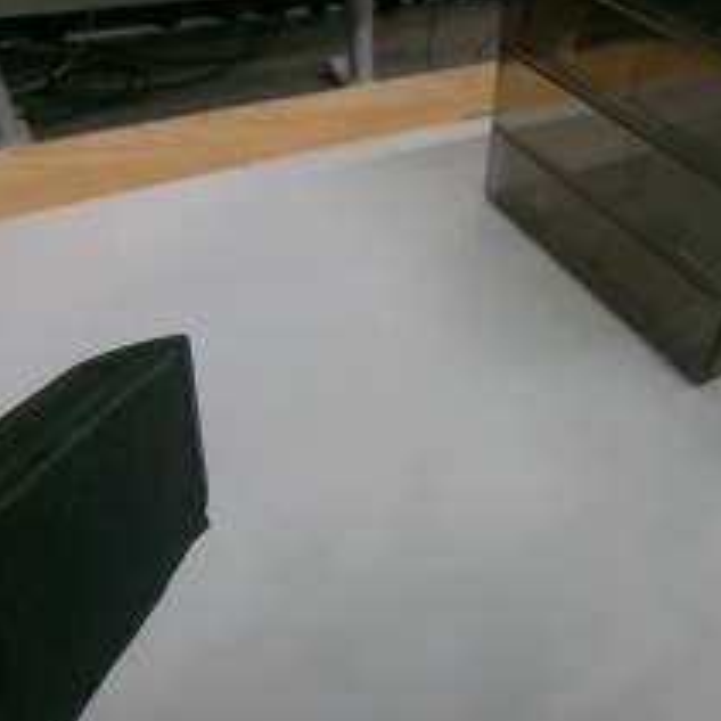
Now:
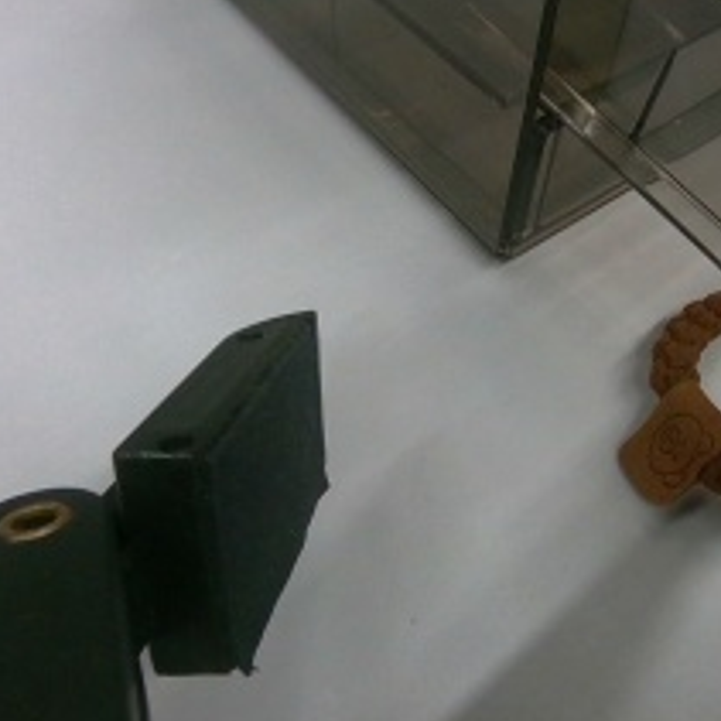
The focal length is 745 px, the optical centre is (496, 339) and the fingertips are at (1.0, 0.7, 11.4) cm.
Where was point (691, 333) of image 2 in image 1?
out of view
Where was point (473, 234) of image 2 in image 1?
[681, 368]
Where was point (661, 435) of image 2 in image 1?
out of view
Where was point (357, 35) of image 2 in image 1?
[612, 256]
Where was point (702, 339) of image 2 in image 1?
out of view
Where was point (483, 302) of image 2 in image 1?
[685, 406]
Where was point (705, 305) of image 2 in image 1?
out of view
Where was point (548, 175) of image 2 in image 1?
out of view
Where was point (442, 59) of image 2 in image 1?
[676, 274]
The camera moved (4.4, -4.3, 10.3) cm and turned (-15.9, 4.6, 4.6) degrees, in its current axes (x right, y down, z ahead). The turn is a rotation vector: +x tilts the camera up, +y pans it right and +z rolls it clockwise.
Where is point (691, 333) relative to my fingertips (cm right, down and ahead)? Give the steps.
In image 1: out of view, so can't triangulate
Depth by eye ≈ 12.8 cm
Right of the camera = (x − centre x) × depth / focal length = (691 − 496) × 12.8 / 745 = 3.4 cm
Down from the camera = (y − centre y) × depth / focal length = (333 − 339) × 12.8 / 745 = -0.1 cm
Offset = (right, down, depth) − fingertips = (3.4, -0.1, 12.8) − (1.0, 0.7, 11.4) = (2.4, -0.8, 1.4) cm
Between the fingers? no
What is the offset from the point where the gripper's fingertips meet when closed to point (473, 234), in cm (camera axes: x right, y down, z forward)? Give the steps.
In image 1: (681, 368)
Lens distortion: small
Corrected for the turn = (681, 368) rotated by (15.9, -4.6, -4.6) degrees = (616, 146)
Parallax in x = 616 − 473 = 143 px
Pixels from centre = 616 − 496 = 120 px
Depth = (focal length × move right − pixels from centre × move ahead) / parallax = (745 × 4.4 − 120 × 10.3) / 143 = (3278 − 1236) / 143 = 2042 / 143 = 14.3 cm
Right of the camera = (x − centre x) × depth / focal length = (473 − 496) × 14.3 / 745 = -0.4 cm
Down from the camera = (y − centre y) × depth / focal length = (234 − 339) × 14.3 / 745 = -2.0 cm
Offset = (right, down, depth) − fingertips = (-0.4, -2.0, 14.3) − (1.0, 0.7, 11.4) = (-1.4, -2.7, 2.9) cm
Between the fingers? no
